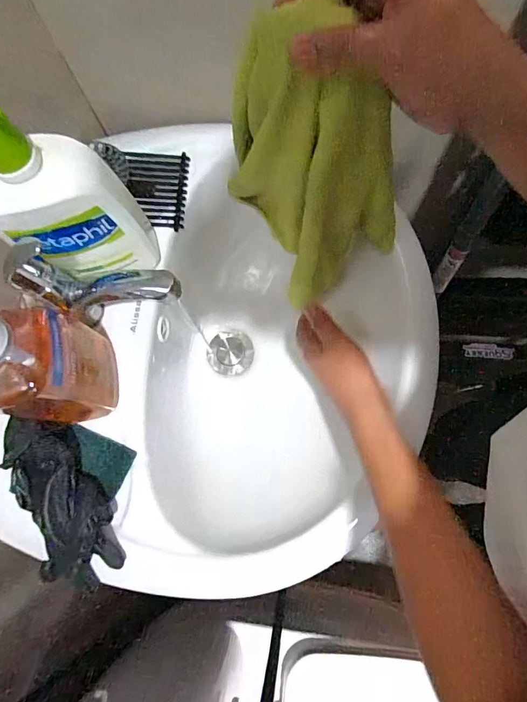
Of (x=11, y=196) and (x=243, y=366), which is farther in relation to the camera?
(x=243, y=366)

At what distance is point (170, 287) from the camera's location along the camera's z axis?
0.334 m

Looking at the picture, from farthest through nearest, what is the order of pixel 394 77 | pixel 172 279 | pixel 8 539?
pixel 8 539, pixel 172 279, pixel 394 77

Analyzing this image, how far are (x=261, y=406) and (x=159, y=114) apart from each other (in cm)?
37.5

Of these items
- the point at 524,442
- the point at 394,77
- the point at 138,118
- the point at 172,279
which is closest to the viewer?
the point at 394,77

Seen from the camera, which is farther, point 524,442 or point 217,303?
point 217,303

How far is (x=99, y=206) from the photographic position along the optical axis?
1.042ft

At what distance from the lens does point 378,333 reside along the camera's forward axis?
420 millimetres

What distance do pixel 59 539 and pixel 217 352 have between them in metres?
0.259

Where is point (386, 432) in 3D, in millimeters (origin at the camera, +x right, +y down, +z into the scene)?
(103, 67, 327)

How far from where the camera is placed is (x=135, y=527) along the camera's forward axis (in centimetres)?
36.9

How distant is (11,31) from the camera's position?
1.421 feet

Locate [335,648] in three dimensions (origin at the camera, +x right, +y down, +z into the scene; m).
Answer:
(0.126, 0.504, 0.678)

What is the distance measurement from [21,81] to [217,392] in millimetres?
407

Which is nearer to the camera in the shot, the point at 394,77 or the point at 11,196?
the point at 394,77

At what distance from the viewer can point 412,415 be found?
0.386 m

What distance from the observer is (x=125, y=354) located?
424 mm

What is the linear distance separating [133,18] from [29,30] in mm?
112

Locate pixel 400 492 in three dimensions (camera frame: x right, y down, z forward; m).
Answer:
(0.108, 0.110, 0.307)

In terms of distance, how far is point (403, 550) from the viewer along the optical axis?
28.5 centimetres

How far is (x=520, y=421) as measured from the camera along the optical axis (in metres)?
0.298

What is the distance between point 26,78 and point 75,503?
45.3 cm

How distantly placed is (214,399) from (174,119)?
1.138ft
